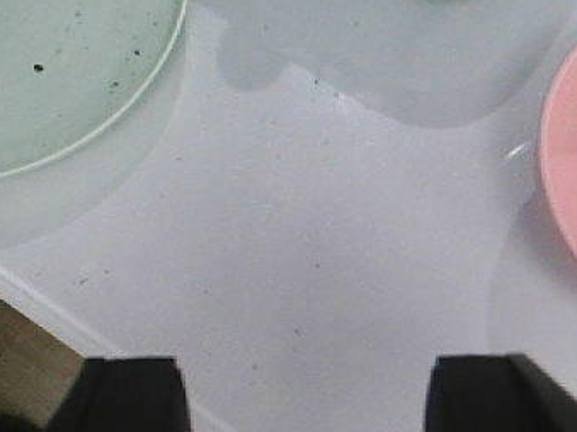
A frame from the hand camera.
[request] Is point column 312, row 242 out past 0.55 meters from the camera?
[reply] No
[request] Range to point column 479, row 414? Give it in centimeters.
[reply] About 9.8 centimeters
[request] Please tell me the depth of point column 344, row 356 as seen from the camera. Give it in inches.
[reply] About 12.7 inches
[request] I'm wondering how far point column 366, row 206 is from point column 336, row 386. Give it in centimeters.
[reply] About 7.3 centimeters
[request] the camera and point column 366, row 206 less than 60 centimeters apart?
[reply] Yes
